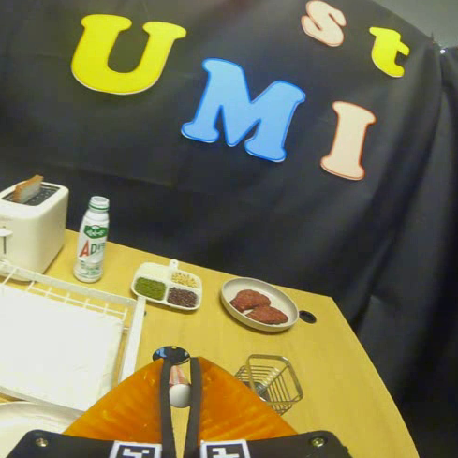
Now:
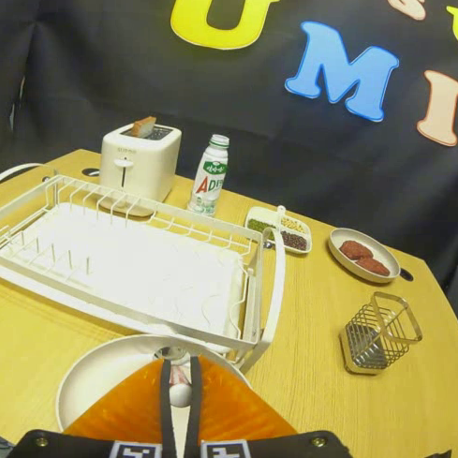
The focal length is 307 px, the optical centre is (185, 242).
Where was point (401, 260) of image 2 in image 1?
[303, 303]
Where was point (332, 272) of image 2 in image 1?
[223, 326]
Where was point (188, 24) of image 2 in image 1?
[88, 67]
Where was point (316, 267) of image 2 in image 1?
[205, 323]
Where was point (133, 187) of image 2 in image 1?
[15, 254]
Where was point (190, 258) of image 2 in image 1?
[70, 328]
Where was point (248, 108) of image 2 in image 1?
[144, 156]
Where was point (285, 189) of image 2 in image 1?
[181, 238]
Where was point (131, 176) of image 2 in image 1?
[12, 244]
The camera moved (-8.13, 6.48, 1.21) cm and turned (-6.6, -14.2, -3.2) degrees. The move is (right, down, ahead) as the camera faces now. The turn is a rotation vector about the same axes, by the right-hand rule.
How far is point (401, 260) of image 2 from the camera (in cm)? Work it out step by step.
Match in image 1: (303, 303)
Lens distortion: too large to triangulate
Estimated depth ≈ 70.1 cm
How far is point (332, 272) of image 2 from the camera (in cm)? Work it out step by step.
Match in image 1: (223, 326)
Lens distortion: too large to triangulate
Estimated depth ≈ 56.7 cm
